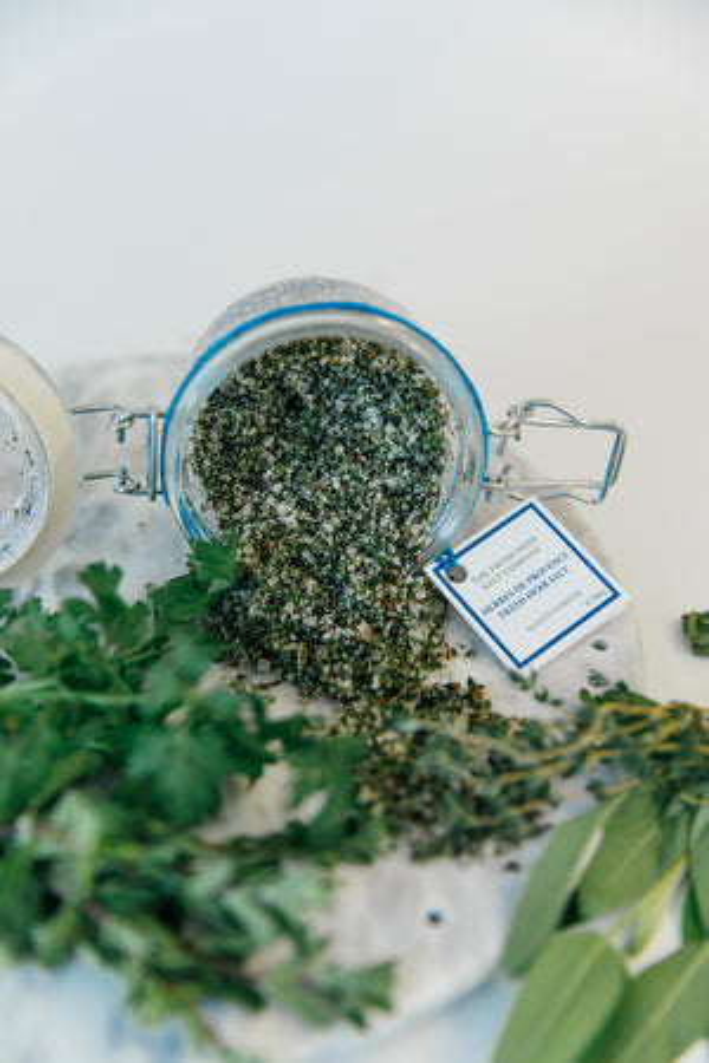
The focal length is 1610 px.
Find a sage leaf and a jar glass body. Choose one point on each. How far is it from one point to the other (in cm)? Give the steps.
Sage leaf: at (551, 887), depth ≈ 34.0 cm
Jar glass body: at (324, 322), depth ≈ 36.8 cm
Offset across the image ≈ 13.2 cm
Depth offset = 36.8 - 34.0 = 2.8 cm
Straight-line distance = √(offset across the image² + depth offset²) = √(13.2² + 2.8²) = 13.5 cm
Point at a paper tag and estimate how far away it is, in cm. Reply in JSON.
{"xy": [528, 587], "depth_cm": 40.4}
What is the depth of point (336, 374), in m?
0.385
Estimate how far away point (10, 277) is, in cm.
51.1
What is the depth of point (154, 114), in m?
0.547
